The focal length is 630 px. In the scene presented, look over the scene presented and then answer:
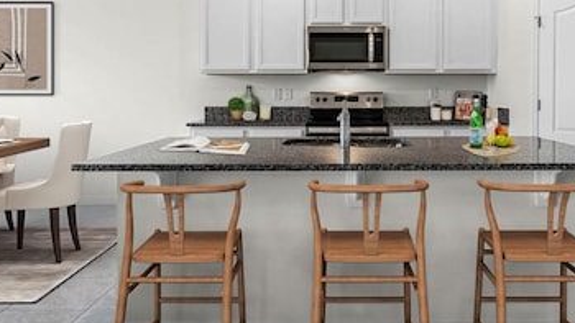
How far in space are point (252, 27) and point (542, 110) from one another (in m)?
2.68

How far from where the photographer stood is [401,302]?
2.65m

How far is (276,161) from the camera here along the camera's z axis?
98.1 inches

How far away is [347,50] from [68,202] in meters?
2.75

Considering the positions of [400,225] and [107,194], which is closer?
[400,225]

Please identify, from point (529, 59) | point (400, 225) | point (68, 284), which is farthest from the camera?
point (529, 59)

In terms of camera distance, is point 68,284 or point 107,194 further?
point 107,194

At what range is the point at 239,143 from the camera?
3.08 metres

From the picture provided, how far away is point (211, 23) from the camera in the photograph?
5.86 m

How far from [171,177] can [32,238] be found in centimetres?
281

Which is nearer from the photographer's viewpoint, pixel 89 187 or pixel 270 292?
pixel 270 292

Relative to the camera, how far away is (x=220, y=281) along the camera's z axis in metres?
2.21

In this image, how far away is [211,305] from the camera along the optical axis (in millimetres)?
2849

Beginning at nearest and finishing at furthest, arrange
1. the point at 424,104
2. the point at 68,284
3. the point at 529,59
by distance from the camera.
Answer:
the point at 68,284, the point at 529,59, the point at 424,104

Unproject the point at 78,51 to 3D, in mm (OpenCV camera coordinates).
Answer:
(-2048, -1082, 6342)

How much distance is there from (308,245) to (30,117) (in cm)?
455

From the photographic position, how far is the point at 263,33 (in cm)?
583

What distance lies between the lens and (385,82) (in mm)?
6127

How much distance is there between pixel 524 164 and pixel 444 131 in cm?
323

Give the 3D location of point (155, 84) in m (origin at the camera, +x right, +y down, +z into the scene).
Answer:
(-1.29, -0.76, 6.31)

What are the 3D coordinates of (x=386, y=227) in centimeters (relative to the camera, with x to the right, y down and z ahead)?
(44, 29, 278)

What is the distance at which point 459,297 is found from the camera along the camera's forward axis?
2.79m

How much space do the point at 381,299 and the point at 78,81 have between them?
474cm
